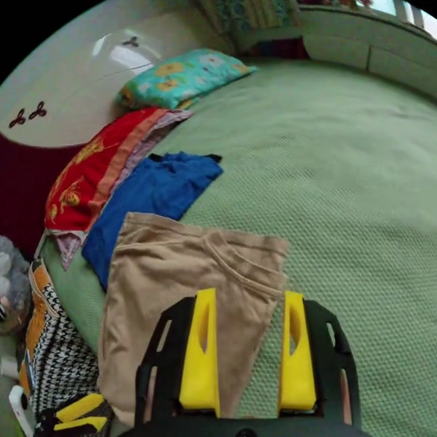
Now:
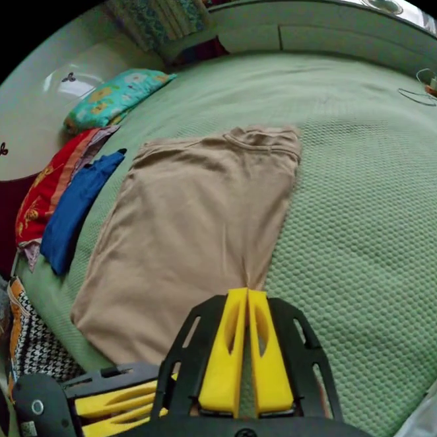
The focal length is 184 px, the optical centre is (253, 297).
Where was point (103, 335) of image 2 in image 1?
hidden
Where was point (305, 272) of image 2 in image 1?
[422, 398]
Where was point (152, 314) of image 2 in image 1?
hidden
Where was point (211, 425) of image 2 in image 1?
on the gripper
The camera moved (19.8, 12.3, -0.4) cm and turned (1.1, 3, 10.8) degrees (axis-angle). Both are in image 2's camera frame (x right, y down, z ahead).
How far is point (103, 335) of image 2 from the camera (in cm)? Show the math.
Match in image 1: hidden, so can't triangulate
Depth: about 20.0 cm
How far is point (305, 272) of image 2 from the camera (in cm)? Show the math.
Match in image 1: (422, 398)
Lens distortion: too large to triangulate
Depth: about 18.1 cm
